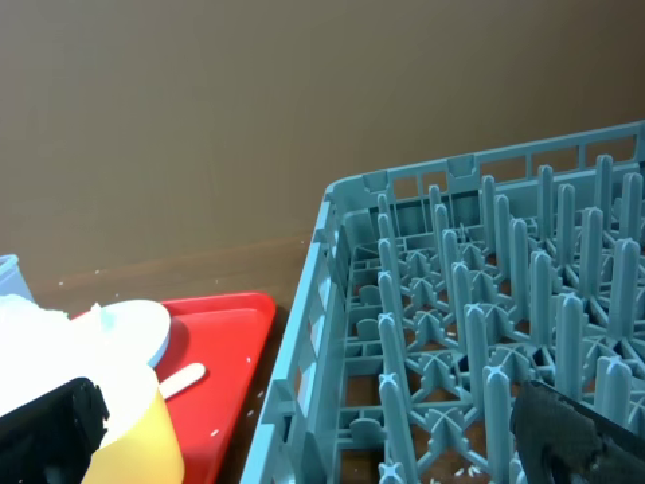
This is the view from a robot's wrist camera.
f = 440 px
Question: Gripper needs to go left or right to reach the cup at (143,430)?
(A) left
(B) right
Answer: (A) left

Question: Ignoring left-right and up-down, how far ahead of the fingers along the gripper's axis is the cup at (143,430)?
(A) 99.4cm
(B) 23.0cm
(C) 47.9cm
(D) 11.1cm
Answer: (D) 11.1cm

